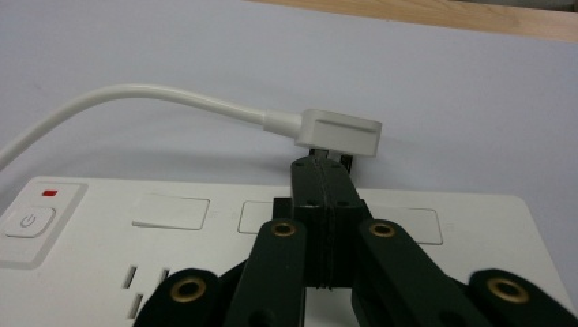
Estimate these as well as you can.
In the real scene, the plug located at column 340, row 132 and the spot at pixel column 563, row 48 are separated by 195 mm, point to point.
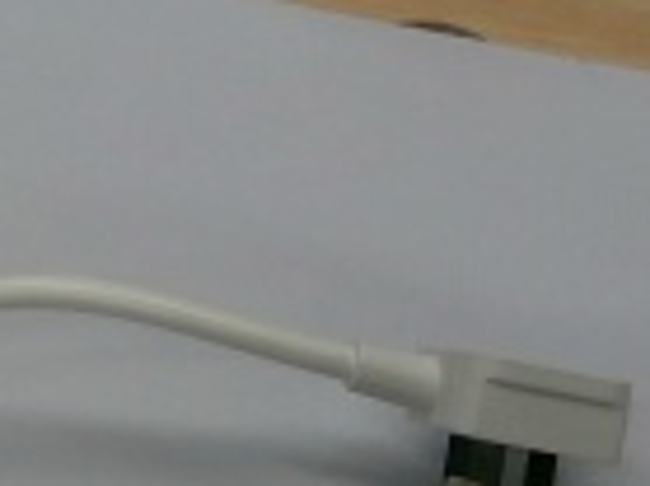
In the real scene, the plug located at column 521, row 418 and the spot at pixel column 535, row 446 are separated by 6 mm, point to point.
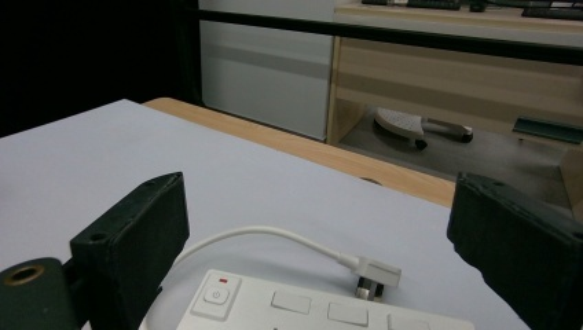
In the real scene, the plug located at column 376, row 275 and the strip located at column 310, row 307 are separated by 61 mm, point to point.
